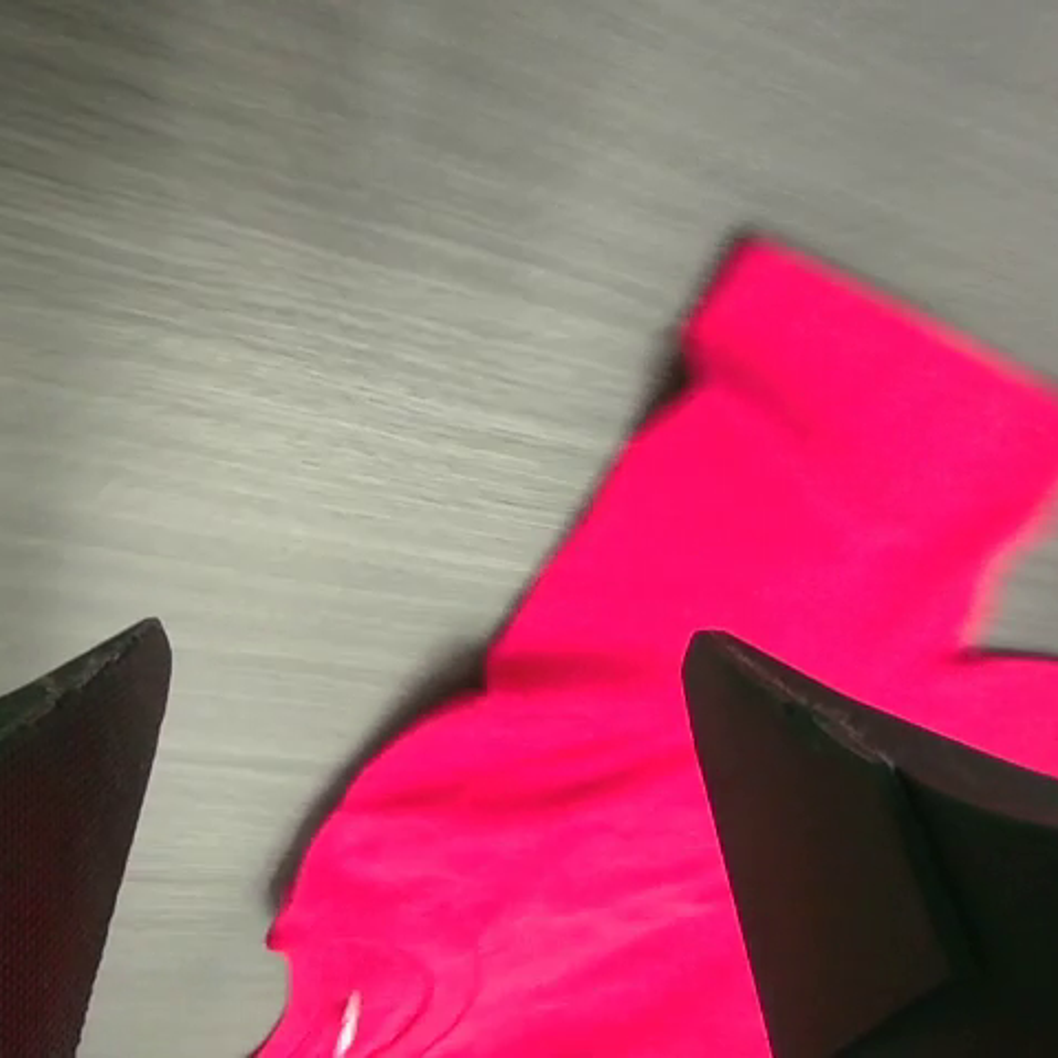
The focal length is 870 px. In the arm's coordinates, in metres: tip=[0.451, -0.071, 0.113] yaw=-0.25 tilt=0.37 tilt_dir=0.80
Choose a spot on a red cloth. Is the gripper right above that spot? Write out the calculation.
Red cloth: at (512, 882)
Spot straight below the gripper: (363, 391)
Offset right in the picture ≈ 0.052 m
Offset up in the picture ≈ -0.229 m
Picture right, in the arm's axes = (cos(yaw), sin(yaw)) = (cos(-0.25), sin(-0.25)) = (0.969, -0.247)
Picture up, in the arm's axes = (-sin(yaw), cos(yaw)) = (0.247, 0.969)
Move = offset right × picture right + offset up × picture up = 0.052 × (0.969, -0.247) + (-0.229) × (0.247, 0.969) = (-0.006, -0.235) m
Target = tip + move = (0.451, -0.071) + (-0.006, -0.235) = (0.445, -0.306) m
Distance to move = √((-0.006)² + (-0.235)²) = 0.235 m
Lined up (within 0.02 m)? 0.235 ≥ 0.02, so no
